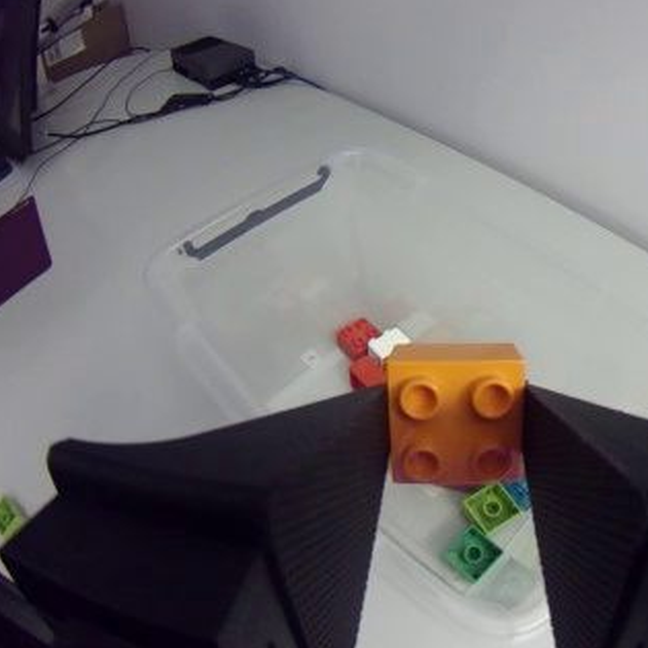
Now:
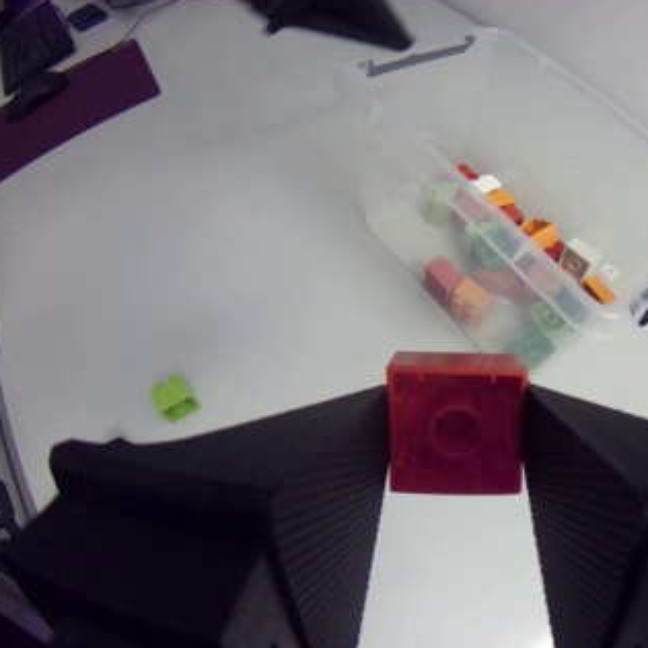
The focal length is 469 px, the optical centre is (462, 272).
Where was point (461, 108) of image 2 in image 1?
[341, 254]
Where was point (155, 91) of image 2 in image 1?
[48, 262]
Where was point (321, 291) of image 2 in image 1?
hidden
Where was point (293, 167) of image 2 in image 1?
[179, 348]
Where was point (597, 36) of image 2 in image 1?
[513, 104]
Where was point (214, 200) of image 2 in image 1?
[104, 399]
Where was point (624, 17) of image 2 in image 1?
[539, 76]
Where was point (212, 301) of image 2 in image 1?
hidden
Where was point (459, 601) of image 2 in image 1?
out of view
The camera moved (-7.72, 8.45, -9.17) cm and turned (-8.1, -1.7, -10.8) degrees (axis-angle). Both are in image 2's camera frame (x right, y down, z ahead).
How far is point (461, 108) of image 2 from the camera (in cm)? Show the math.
Same point in image 1: (341, 254)
Lens distortion: too large to triangulate
Depth ≈ 45.9 cm
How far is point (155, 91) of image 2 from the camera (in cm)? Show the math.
Same point in image 1: (48, 262)
Lens distortion: too large to triangulate
Depth ≈ 53.8 cm
